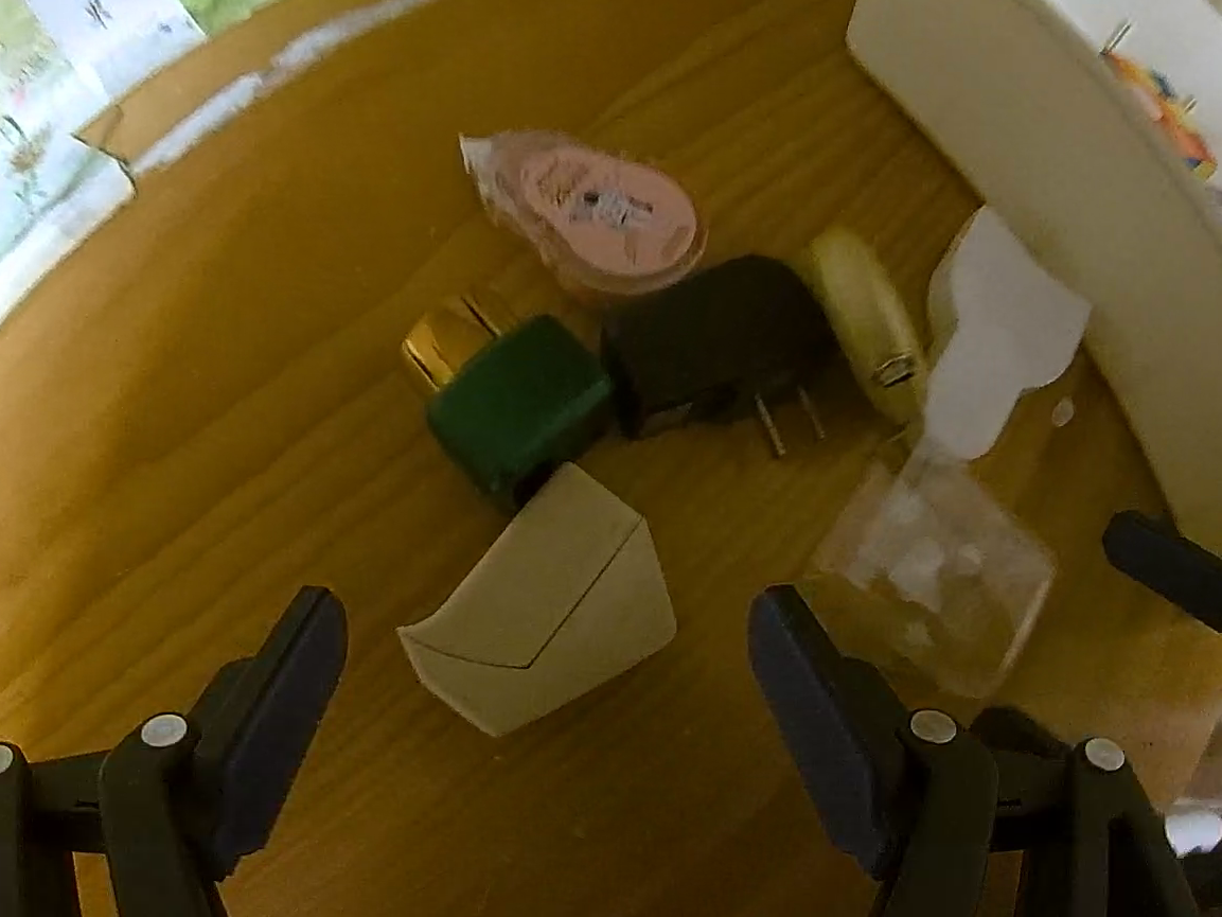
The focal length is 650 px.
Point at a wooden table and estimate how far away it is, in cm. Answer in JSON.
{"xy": [286, 311], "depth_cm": 18.3}
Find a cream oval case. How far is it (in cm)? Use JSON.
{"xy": [864, 311], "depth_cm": 13.4}
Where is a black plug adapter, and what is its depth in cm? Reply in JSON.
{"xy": [715, 353], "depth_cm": 15.0}
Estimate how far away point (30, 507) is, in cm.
16.6
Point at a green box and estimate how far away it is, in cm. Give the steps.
Position in the image: (525, 406)
Opposite edges: (457, 466), (590, 349)
Apparent size = √((590 − 457)² + (466 − 349)²) = 177 px
Physical size ≈ 3.8 cm
Depth = focal length × physical size ÷ apparent size = 650 × 3.8 ÷ 177 = 14.0 cm
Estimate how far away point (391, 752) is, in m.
0.150
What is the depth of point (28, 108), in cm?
20.4
